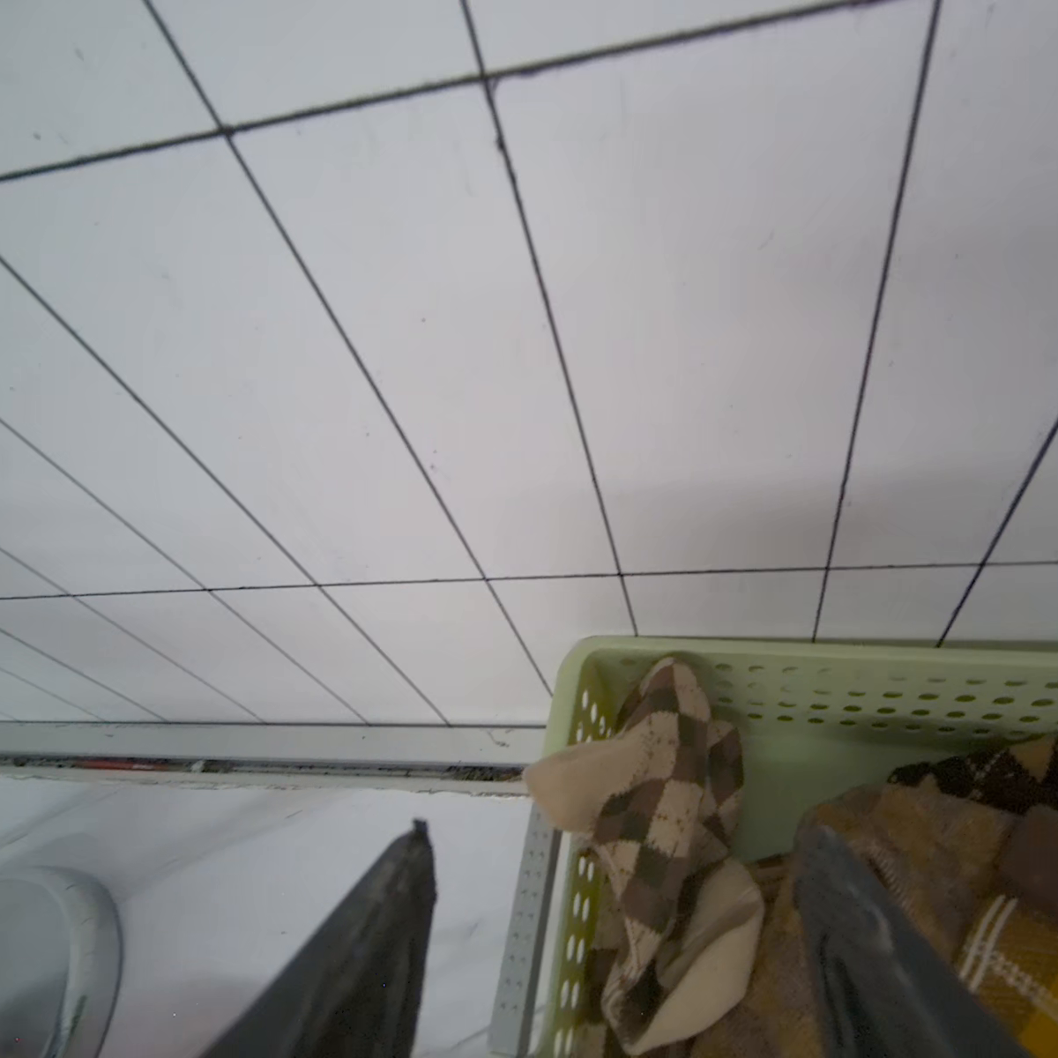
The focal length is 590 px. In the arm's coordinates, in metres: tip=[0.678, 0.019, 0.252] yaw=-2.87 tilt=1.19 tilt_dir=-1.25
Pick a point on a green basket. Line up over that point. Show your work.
Green basket: pixel (841, 657)
Spot straight below the gripper: (674, 995)
Offset right in the image: about 0.081 m
Offset up in the image: about 0.106 m
Image right, in the arm's axes = (cos(yaw), sin(yaw)) = (cos(-2.87), sin(-2.87)) = (-0.963, -0.268)
Image up, in the arm's axes = (-sin(yaw), cos(yaw)) = (0.268, -0.963)
Move = offset right * image right + offset up * image up = 0.081 * (-0.963, -0.268) + 0.106 * (0.268, -0.963) = (-0.050, -0.124) m
New position = tip + move = (0.678, 0.019) + (-0.050, -0.124) = (0.628, -0.105) m
Distance to move = sqrt((-0.050)^2 + (-0.124)^2) = 0.134 m
Lined up to begin with (within 0.02 m)? 0.134 >= 0.02, so no
